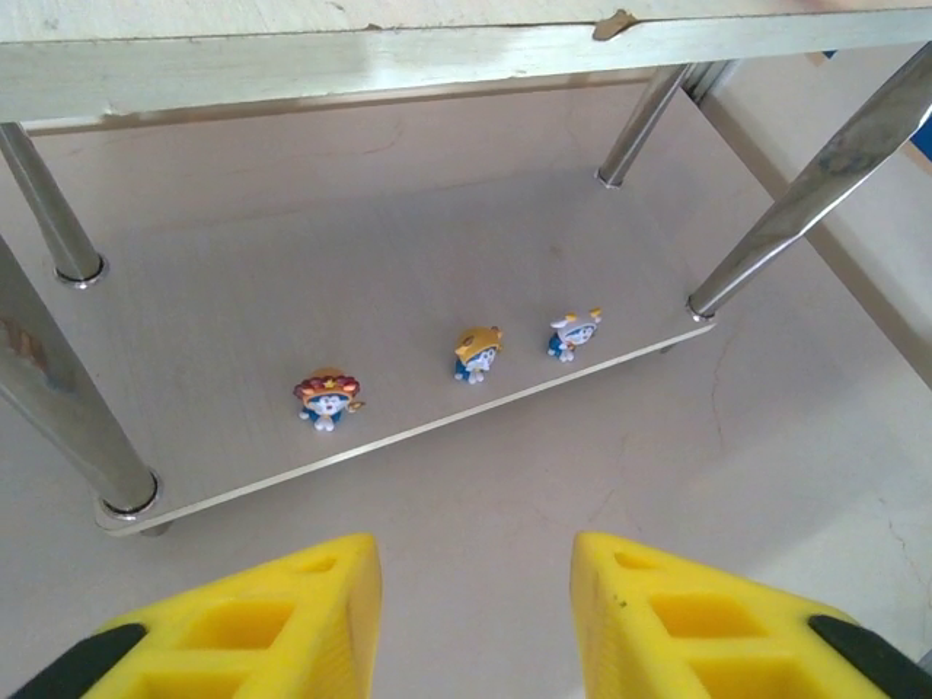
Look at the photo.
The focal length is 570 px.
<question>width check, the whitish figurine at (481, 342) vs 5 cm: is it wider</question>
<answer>No</answer>
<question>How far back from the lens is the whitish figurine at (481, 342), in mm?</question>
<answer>386 mm</answer>
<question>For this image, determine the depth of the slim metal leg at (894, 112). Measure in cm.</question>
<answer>34.5 cm</answer>
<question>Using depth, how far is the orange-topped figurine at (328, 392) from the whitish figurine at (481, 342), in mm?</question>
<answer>107 mm</answer>
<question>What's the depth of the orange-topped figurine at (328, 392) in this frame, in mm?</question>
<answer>338 mm</answer>
